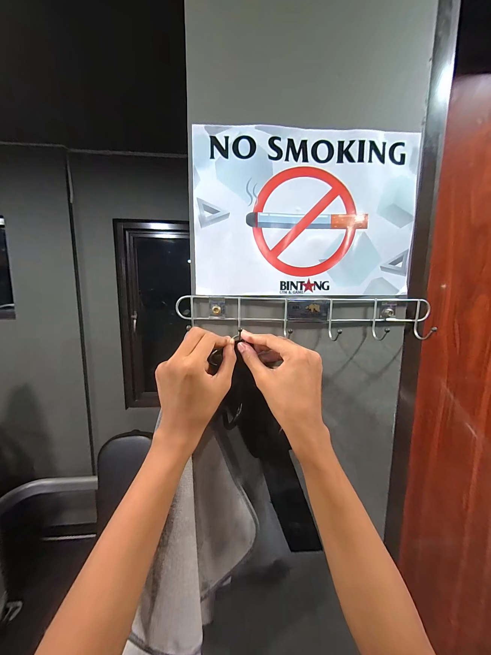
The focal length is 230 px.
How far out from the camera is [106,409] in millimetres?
1419

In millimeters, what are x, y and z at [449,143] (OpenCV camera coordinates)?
(337, -303, 374)

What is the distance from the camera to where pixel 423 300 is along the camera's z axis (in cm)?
31.9

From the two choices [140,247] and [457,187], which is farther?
[140,247]

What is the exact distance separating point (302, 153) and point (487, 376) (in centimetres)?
49.5

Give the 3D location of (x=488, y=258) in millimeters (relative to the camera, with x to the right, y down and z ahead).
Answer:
(416, -117, 388)

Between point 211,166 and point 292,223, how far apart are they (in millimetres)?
125

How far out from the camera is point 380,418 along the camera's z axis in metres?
0.350

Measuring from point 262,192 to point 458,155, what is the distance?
347 millimetres

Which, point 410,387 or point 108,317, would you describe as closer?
point 410,387

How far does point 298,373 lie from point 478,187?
444mm

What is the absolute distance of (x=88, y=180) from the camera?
119.5 cm

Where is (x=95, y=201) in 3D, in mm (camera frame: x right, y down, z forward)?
(-819, -692, 1239)

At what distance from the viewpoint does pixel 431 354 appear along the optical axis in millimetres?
411

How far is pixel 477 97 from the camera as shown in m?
0.365

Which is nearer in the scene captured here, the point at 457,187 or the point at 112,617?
the point at 112,617

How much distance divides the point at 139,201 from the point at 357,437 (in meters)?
1.529

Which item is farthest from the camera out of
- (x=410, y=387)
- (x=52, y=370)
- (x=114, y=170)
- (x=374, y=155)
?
(x=52, y=370)

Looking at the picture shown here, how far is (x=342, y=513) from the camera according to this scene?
0.774ft

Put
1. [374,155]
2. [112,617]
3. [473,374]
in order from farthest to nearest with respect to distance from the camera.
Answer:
[473,374], [374,155], [112,617]

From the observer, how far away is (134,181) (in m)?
1.249

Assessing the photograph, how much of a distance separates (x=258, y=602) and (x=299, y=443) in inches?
17.08

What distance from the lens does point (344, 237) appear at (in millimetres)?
305
